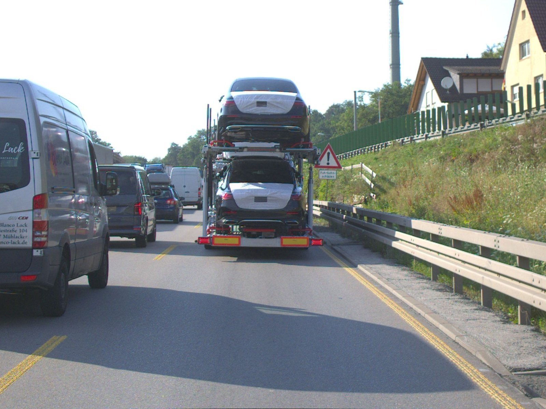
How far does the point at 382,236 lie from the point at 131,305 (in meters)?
10.8

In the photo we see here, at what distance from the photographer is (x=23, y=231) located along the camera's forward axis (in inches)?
458

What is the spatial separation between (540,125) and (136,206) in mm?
23516

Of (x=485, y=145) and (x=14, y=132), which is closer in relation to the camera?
(x=14, y=132)

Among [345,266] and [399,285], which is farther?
[345,266]

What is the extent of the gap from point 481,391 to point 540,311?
4.09 metres

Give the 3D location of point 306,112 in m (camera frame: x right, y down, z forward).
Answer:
(0.66, -1.79, 22.89)

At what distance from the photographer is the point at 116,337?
1161cm

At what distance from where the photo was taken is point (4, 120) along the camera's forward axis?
456 inches

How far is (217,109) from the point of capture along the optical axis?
90.3 ft

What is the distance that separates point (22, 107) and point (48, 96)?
3.25 ft

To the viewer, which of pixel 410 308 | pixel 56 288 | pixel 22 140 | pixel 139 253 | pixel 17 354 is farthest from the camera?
pixel 139 253

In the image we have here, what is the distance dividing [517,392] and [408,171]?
43166 mm

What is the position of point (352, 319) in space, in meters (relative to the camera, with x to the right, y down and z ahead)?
(0.90, 1.30, 13.34)

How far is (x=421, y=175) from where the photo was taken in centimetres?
4936

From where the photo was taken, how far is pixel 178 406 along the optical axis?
8.12m

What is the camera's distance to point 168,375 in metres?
9.40

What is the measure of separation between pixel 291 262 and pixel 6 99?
11.9 metres

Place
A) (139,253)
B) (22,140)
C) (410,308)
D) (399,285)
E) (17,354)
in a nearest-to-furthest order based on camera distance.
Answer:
(17,354)
(22,140)
(410,308)
(399,285)
(139,253)

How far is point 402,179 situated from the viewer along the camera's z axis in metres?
49.9

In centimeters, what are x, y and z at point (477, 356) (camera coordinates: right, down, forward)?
(184, 135, 1051)

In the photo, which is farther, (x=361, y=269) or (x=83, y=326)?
(x=361, y=269)

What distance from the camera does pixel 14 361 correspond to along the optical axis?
10.0 m
